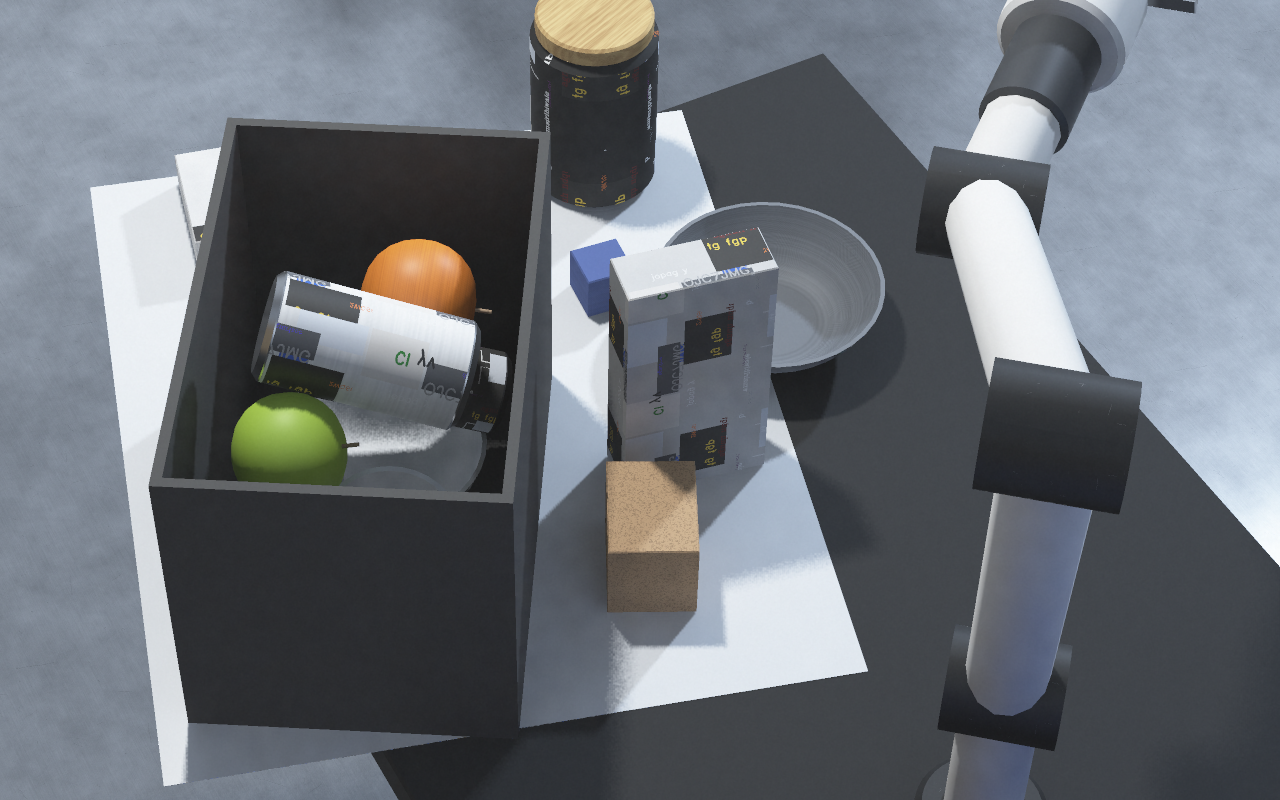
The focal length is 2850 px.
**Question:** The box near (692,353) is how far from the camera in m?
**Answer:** 1.77 metres

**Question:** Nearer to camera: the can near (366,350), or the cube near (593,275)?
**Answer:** The can

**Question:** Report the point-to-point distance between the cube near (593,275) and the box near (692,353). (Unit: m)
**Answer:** 0.19 metres

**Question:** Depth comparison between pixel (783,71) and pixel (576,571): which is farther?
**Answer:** Pixel (783,71)

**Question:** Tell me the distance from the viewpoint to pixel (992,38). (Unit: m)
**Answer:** 3.23 metres

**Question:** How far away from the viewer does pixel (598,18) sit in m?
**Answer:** 1.94 metres

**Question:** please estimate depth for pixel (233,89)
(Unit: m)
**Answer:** 3.15 metres

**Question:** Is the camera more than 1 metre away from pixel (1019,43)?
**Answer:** Yes

